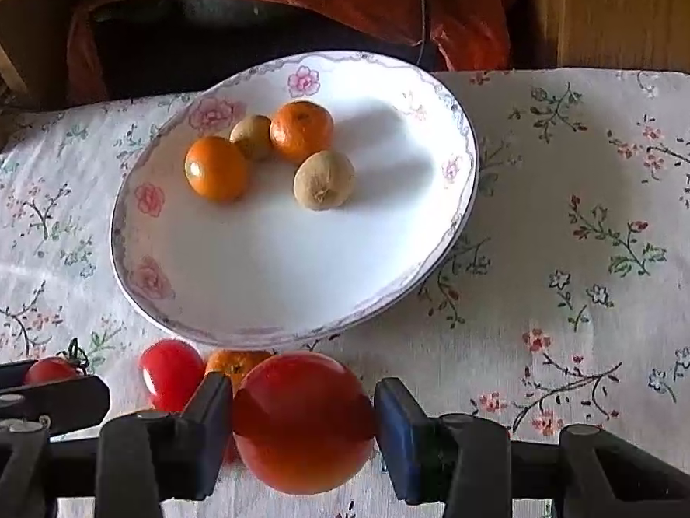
Is the small tan fruit near (327,176) small enough across to fit a 1cm opening? Yes or no?

no

Please estimate how far the white floral bowl near (263,271) lies from the large tomato near (301,411). Give it in cm.

15.0cm

closer one? the small tan fruit near (327,176) / the large tomato near (301,411)

the large tomato

